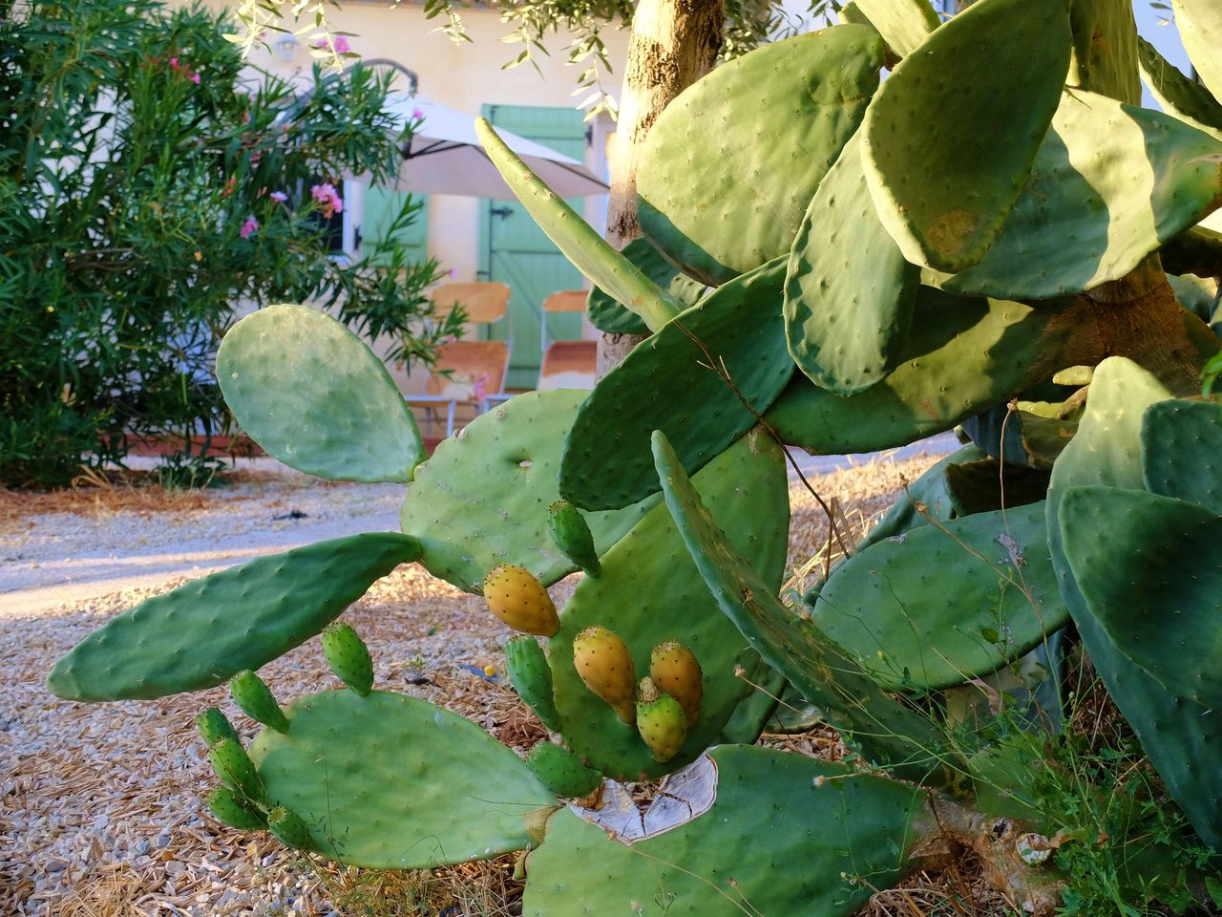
Input: Let me know the length of the cactus fruit at <532, 677>. (Unit: cm) Write numbers in words.
Output: eight centimetres
Input: In the real world which is larger: the yellow cactus fruit at <606, 669> or the cactus pad at <226, 620>?
Output: the cactus pad
Input: Range to the cactus pad at <226, 620>? (Unit: cm) Write numbers in words.
Output: one hundred fifty-two centimetres
